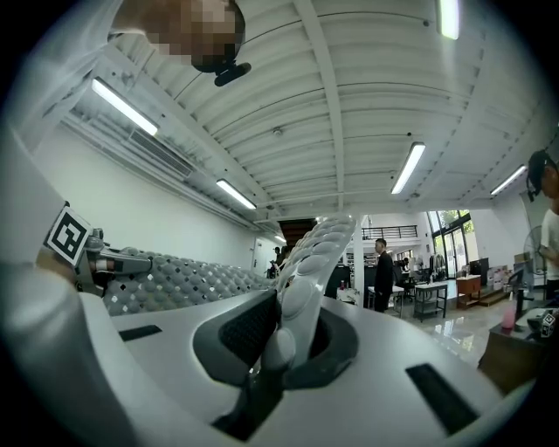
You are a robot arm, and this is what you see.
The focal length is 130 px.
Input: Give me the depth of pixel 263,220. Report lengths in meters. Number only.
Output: 4.046
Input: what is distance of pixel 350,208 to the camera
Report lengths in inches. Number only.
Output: 127.3
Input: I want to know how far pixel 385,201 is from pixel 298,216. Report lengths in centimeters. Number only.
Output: 240.7
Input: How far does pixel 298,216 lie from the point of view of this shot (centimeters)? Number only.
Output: 372.7
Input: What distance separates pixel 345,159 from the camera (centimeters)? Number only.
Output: 191.7
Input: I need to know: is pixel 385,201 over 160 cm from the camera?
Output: yes
